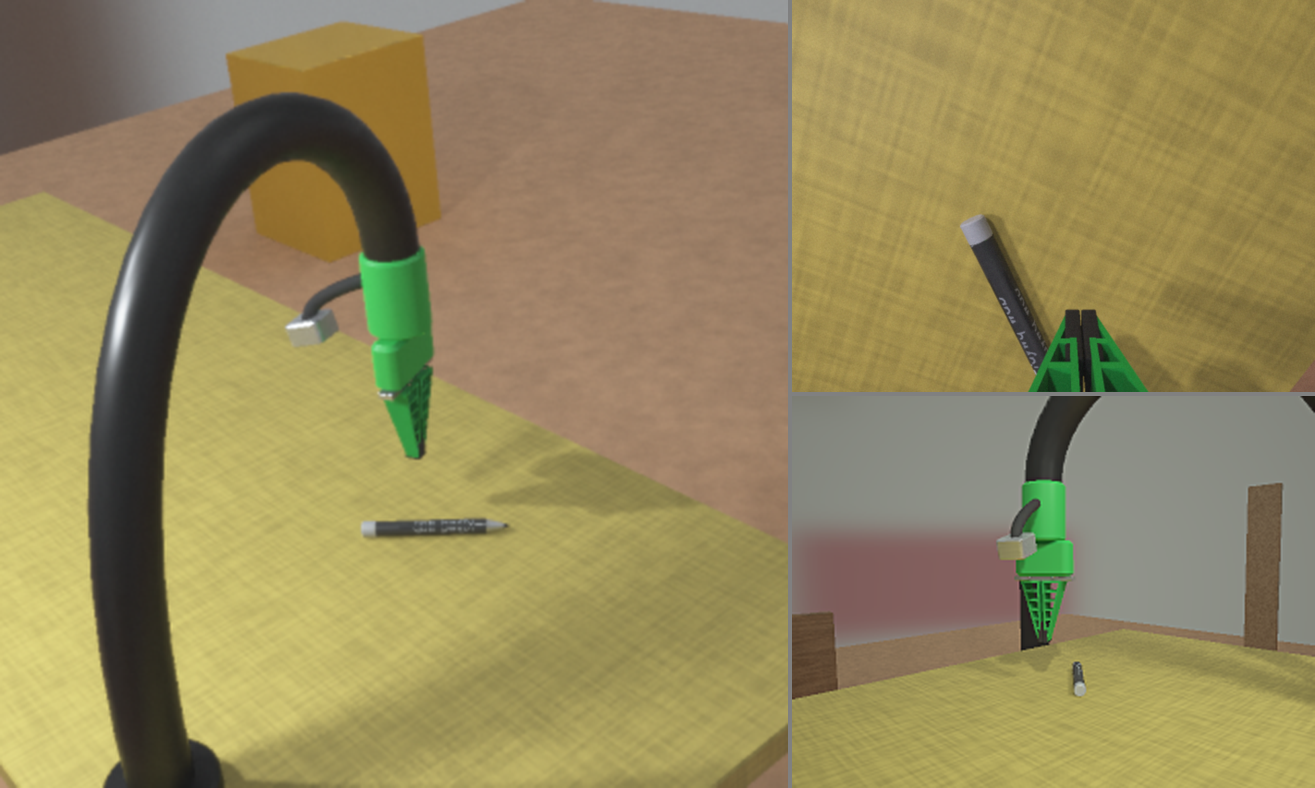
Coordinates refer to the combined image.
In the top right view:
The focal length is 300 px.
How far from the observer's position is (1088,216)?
0.186 m

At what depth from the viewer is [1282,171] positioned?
0.175 meters

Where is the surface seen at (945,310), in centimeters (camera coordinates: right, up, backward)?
(-7.4, -7.9, -20.5)

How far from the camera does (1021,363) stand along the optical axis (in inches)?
8.42

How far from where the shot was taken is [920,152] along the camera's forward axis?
0.180 meters

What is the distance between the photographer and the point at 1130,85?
0.547 feet

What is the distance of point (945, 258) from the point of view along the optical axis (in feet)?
0.642

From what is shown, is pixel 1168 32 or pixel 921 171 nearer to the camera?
pixel 1168 32

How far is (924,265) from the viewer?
197 millimetres

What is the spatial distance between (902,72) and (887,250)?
0.362 feet

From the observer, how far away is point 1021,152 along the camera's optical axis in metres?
0.178

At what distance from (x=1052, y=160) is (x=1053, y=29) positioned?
7.1cm

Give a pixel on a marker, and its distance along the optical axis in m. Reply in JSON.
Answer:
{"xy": [1005, 288], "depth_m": 0.183}

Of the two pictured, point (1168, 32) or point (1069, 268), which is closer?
point (1168, 32)

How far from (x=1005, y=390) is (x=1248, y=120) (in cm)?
24.5

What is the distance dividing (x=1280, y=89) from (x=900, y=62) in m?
0.213

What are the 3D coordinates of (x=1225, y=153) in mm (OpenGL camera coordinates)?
(102, 25, -174)
